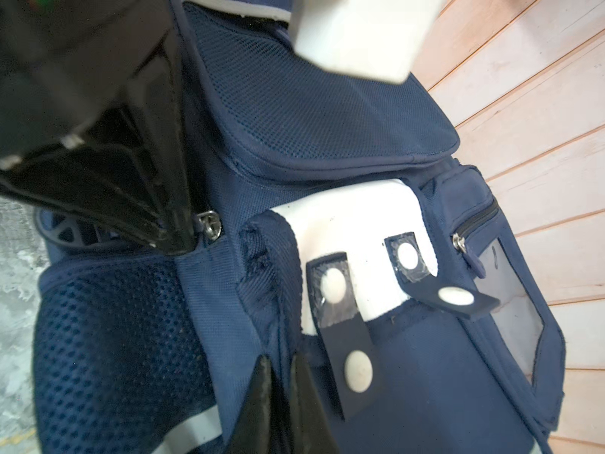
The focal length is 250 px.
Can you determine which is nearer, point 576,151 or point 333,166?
point 333,166

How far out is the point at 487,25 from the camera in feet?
1.046

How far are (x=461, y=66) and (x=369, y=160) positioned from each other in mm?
310

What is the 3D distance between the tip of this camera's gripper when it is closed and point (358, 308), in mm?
43

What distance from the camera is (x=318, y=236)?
110 millimetres

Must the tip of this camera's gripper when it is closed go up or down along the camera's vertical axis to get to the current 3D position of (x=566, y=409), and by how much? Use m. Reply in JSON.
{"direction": "down", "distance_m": 0.142}

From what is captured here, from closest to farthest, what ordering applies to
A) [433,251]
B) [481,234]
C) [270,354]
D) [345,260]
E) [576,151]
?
1. [270,354]
2. [345,260]
3. [433,251]
4. [481,234]
5. [576,151]

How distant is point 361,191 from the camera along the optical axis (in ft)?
0.443

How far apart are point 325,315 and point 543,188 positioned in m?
0.333

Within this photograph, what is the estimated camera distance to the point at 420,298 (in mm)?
133

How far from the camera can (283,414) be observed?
68 millimetres

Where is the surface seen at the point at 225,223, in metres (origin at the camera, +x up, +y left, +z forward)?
(0.001, 0.032, 0.100)

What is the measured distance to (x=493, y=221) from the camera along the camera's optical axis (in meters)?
0.236

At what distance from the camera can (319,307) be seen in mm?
102

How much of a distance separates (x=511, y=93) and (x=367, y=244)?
12.38 inches

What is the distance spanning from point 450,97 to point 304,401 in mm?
406

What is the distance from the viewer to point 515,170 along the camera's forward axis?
1.053ft

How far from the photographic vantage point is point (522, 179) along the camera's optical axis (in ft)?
1.041

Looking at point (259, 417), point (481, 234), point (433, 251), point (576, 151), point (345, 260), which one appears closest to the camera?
point (259, 417)

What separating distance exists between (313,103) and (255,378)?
116mm

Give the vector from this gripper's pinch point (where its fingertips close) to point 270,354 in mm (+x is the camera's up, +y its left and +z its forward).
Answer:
(9, 1, -11)

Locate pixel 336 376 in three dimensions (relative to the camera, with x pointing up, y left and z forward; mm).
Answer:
(-53, -12, 98)

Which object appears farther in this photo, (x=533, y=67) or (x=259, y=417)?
(x=533, y=67)

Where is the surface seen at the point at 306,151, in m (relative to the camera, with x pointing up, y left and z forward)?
(0.031, -0.001, 0.112)

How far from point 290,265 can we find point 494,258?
0.244 metres

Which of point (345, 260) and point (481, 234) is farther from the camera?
point (481, 234)

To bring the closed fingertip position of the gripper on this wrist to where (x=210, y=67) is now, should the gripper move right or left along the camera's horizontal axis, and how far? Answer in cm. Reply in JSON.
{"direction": "left", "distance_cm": 2.8}
